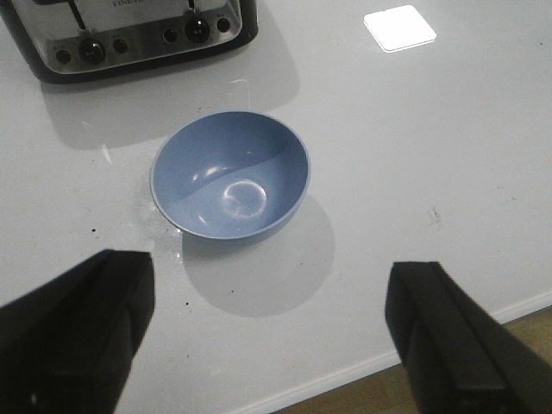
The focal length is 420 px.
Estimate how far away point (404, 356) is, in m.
0.097
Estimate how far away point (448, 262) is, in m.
0.362
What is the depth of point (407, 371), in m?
0.095
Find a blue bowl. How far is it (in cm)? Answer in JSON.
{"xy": [230, 172], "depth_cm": 41.3}
